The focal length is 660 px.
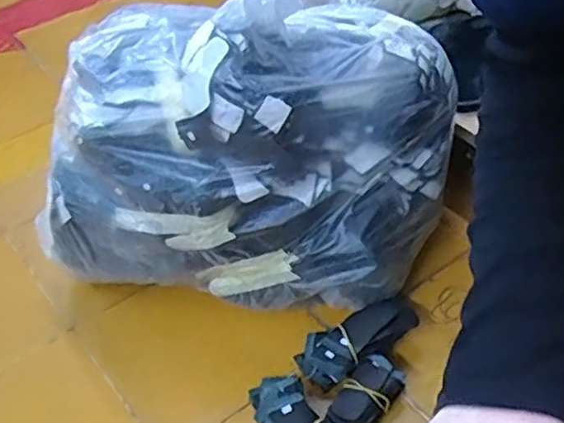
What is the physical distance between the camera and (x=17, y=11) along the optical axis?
4.296ft

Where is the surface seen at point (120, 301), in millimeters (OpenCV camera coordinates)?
(-170, 98, 716)

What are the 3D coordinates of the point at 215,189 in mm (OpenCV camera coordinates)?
(-55, -18, 575)

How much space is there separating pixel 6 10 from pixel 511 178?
1.214m

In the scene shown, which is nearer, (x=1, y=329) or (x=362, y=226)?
(x=362, y=226)

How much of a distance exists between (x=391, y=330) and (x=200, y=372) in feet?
0.631

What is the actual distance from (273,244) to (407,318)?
143mm

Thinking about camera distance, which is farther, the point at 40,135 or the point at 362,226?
the point at 40,135

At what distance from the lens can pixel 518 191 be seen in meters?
0.355

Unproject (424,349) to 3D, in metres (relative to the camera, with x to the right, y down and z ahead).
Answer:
(0.144, 0.138, 0.634)

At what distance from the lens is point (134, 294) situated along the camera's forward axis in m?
0.719

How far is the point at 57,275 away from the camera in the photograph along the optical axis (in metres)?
0.743

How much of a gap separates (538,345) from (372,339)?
294 millimetres

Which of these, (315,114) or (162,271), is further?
(162,271)

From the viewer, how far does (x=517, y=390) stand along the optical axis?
0.303 metres

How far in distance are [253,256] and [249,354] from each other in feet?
0.345

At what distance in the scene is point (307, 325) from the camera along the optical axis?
2.188 feet

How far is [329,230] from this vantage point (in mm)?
615

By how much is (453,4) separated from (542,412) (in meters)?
0.659

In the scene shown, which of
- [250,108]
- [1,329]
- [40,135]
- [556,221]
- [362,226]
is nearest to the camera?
[556,221]

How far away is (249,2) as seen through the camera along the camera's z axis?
21.83 inches

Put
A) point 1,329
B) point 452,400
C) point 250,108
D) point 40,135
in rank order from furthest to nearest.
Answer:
1. point 40,135
2. point 1,329
3. point 250,108
4. point 452,400

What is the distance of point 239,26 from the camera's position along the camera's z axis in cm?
54.2
